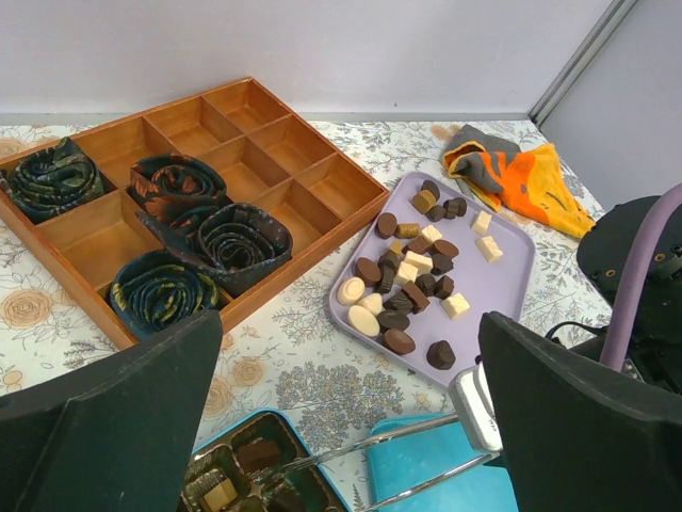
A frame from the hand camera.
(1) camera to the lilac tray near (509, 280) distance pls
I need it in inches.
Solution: Approx. 24.2 inches
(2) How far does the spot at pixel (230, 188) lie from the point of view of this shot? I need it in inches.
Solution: Approx. 22.1 inches
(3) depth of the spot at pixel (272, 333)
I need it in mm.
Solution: Approx. 469 millimetres
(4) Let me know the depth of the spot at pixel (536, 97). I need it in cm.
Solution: Approx. 92.2 centimetres
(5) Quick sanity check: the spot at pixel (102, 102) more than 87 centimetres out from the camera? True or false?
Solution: False
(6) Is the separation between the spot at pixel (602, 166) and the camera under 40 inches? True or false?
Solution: True
